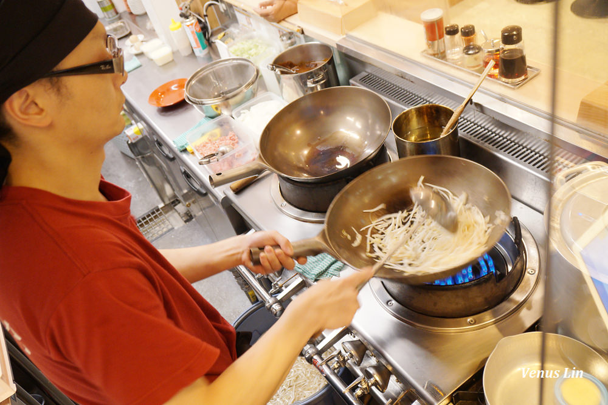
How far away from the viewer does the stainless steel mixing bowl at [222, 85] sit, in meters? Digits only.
2.04

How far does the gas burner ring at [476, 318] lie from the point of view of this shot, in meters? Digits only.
1.21

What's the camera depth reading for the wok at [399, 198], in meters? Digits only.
1.36

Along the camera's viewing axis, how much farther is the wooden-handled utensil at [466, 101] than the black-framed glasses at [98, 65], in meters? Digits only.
0.27

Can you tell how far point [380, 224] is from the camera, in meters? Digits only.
1.33

